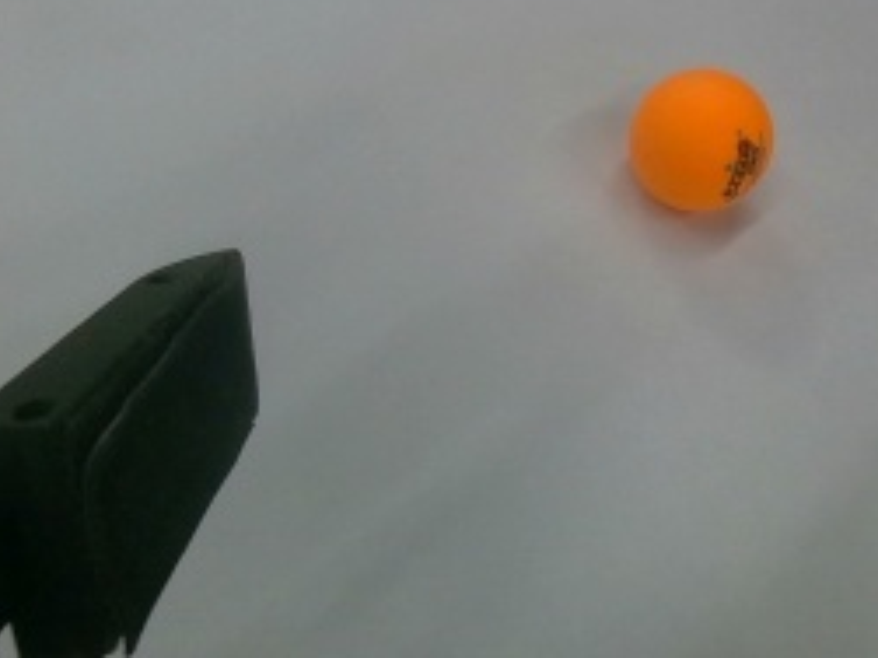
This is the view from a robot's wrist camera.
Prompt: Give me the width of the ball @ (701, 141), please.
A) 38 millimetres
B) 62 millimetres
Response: A

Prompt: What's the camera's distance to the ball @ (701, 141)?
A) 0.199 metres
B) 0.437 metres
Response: A

